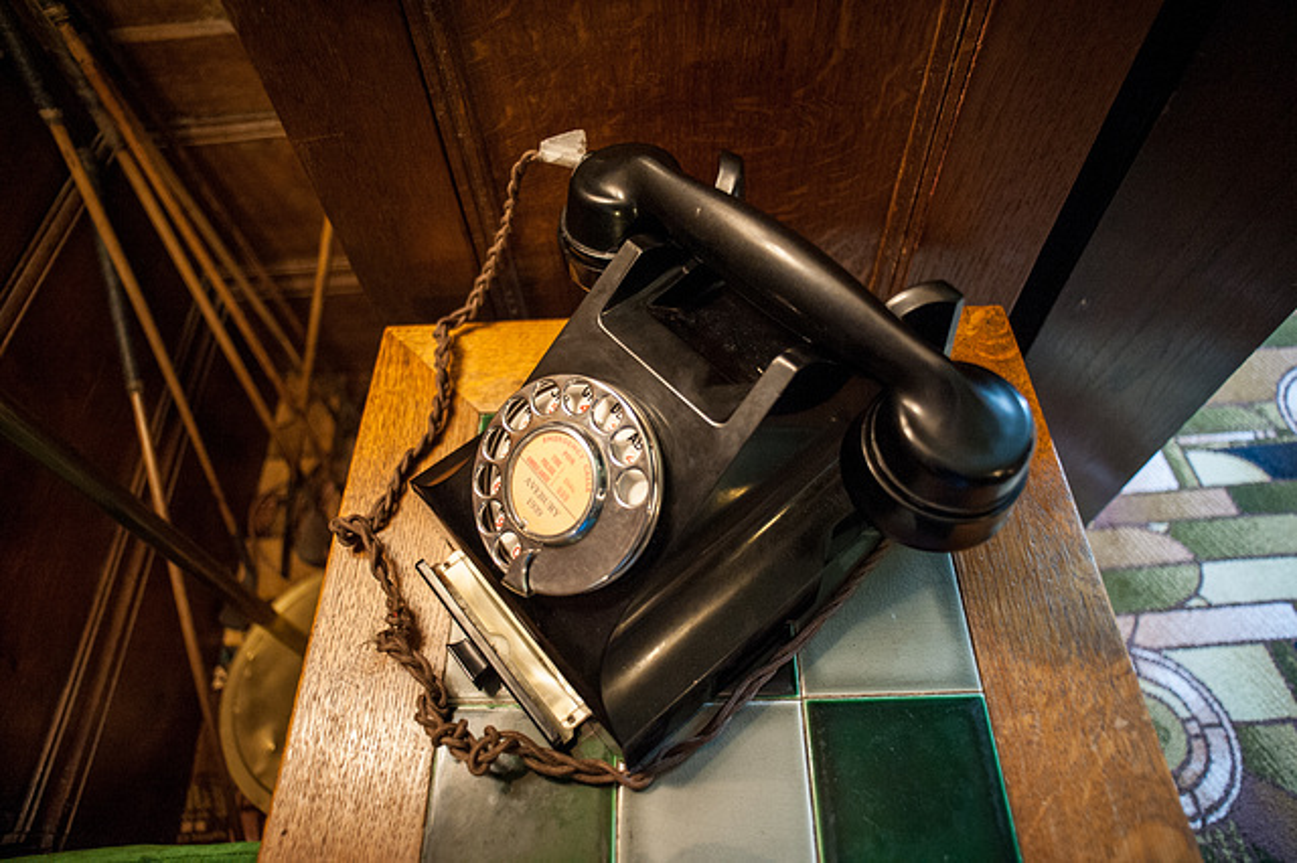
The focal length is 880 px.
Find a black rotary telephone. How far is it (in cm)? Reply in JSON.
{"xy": [706, 454], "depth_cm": 34.4}
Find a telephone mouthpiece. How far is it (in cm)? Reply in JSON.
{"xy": [941, 462], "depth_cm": 31.2}
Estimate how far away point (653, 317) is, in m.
0.39
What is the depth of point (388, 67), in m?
0.45
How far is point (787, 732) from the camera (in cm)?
39.3
